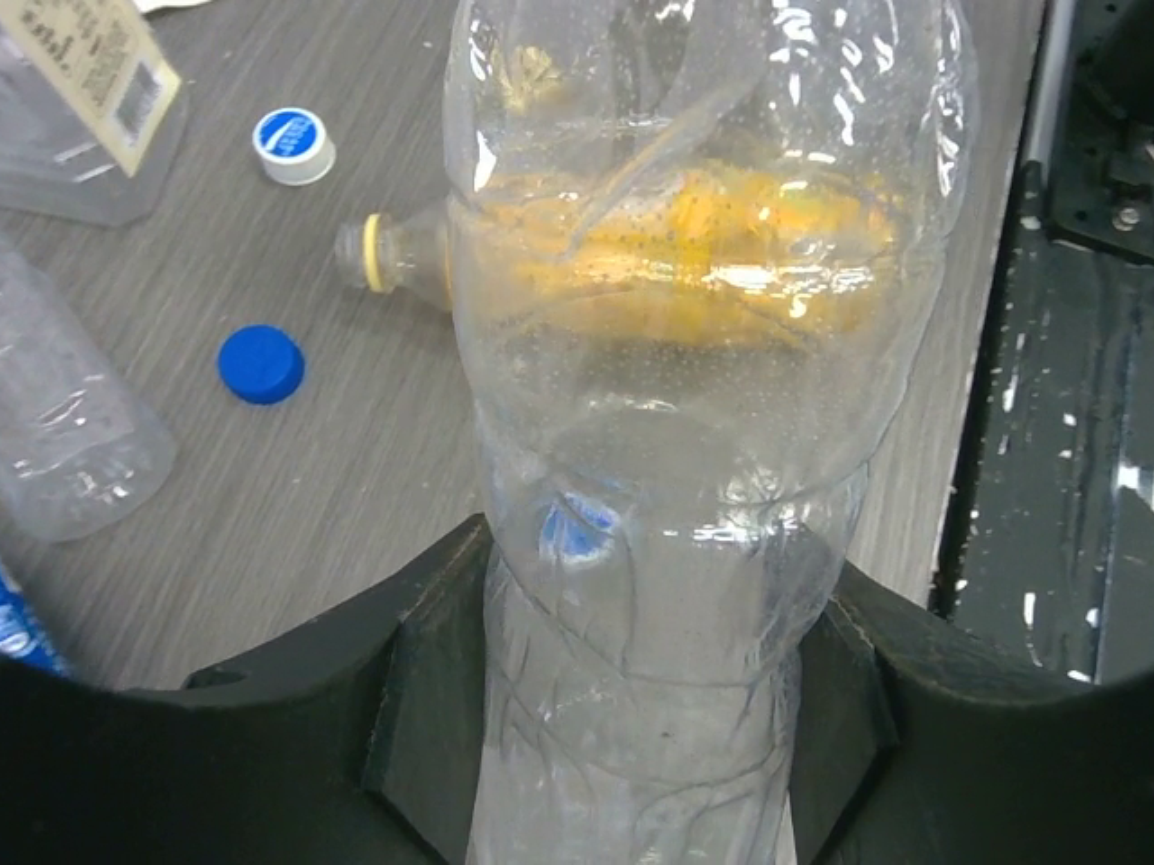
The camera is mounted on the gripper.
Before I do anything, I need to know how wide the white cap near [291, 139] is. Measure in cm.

Close to 2.9 centimetres.

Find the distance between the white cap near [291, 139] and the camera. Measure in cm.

Approximately 33.1 centimetres.

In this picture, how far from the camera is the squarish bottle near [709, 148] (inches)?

Roughly 2.9 inches.

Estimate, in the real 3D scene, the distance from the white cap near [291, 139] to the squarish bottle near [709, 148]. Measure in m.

Roughly 0.317 metres.

